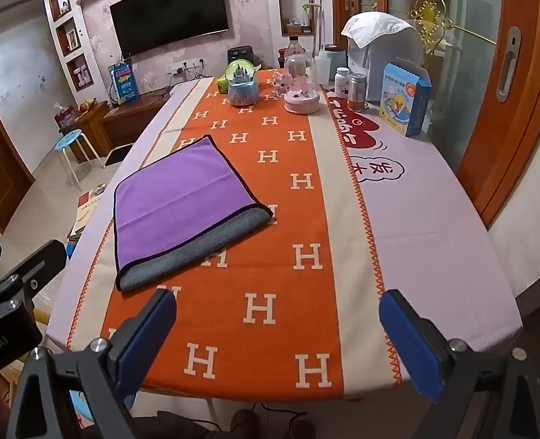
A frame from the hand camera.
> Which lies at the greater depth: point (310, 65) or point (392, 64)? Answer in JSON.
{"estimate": "point (310, 65)"}
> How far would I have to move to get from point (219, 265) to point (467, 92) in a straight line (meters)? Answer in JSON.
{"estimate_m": 0.821}
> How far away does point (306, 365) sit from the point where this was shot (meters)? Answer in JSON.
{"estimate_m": 0.286}
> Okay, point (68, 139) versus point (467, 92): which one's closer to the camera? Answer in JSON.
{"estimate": "point (467, 92)"}
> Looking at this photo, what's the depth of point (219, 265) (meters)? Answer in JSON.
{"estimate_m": 0.399}
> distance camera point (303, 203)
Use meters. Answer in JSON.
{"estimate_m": 0.468}
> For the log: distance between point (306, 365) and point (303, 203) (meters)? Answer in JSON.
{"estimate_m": 0.284}
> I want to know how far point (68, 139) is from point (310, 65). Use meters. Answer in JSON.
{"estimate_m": 2.200}
